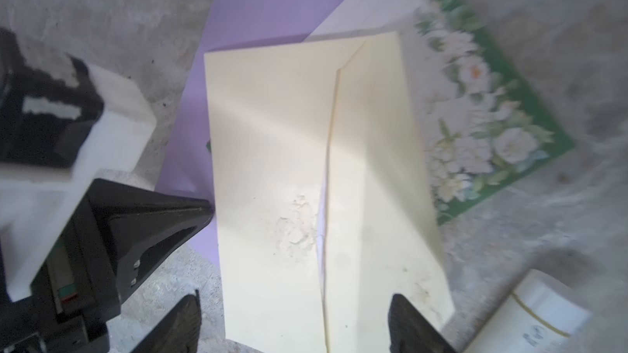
Would the left-right distance between the cream envelope at (271, 151) and the green floral card at (484, 91) start shrinking if the cream envelope at (271, 151) rolled toward the right of the picture?
a: no b: yes
-> b
Which way should the gripper move sideways to back away from the green floral card at (484, 91), right or left, from the camera's view?
a: left b: right
-> a
With only leftward moves allowed in the camera's view, which of the cream envelope at (271, 151) or the white glue stick at (533, 322) should be moved to close the gap between them?
a: the white glue stick b: the cream envelope
-> a
Where would you grab the white glue stick at (533, 322), its left or right side, to pull it in toward the middle of the image?
a: right b: left
-> b
